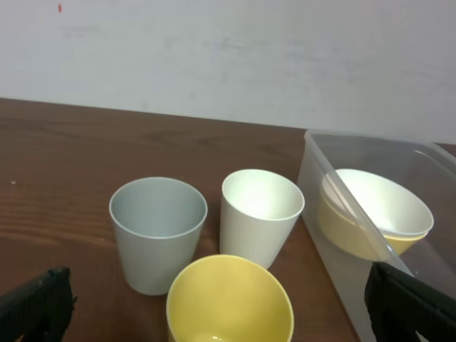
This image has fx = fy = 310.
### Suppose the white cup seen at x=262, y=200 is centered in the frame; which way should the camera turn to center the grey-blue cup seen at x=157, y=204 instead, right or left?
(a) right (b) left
(b)

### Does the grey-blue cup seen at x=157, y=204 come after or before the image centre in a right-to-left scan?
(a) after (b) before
(a)

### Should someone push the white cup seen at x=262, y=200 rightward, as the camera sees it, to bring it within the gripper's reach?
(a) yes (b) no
(b)

